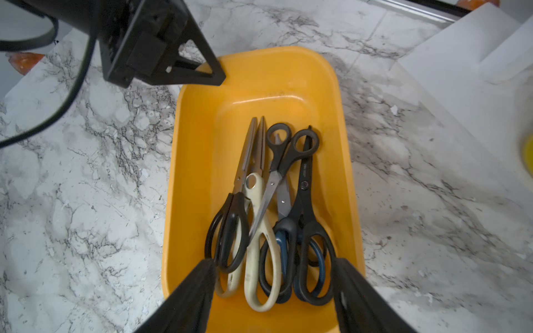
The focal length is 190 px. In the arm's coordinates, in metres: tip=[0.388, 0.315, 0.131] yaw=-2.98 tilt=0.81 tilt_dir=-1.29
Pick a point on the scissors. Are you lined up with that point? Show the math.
Scissors: at (254, 185)
Going straight down, the gripper lands at: (279, 255)
Error right in the picture ≈ -0.027 m
Error up in the picture ≈ 0.064 m
Picture right, in the arm's axes = (cos(yaw), sin(yaw)) = (cos(-2.98), sin(-2.98)) = (-0.987, -0.161)
Picture up, in the arm's axes = (-sin(yaw), cos(yaw)) = (0.161, -0.987)
Move = error right × picture right + error up × picture up = -0.027 × (-0.987, -0.161) + 0.064 × (0.161, -0.987) = (0.037, -0.059) m
Target = tip + move = (0.388, 0.315) + (0.037, -0.059) = (0.425, 0.256) m
Length of the move = √(0.037² + (-0.059)²) = 0.070 m
Lined up (within 0.02 m)? 0.070 ≥ 0.02, so no
